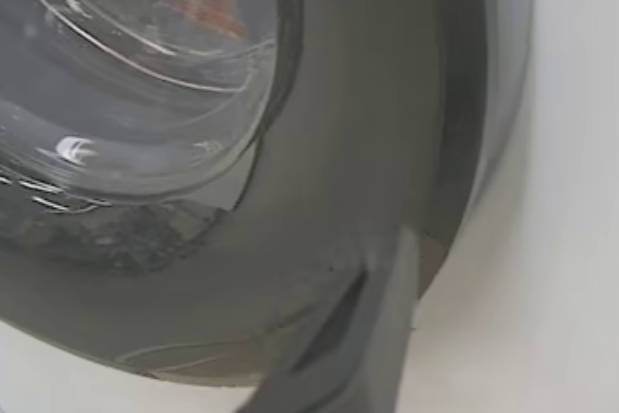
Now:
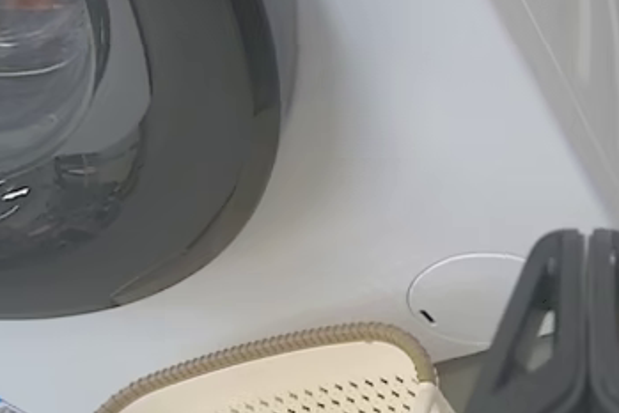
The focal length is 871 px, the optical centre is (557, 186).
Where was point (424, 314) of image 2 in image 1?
out of view
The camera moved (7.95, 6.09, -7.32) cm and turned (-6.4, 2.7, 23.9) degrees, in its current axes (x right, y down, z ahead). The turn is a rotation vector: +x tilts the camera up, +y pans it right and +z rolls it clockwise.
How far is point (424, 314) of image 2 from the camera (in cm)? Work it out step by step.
In image 1: out of view, so can't triangulate
Depth by eye ≈ 62.6 cm
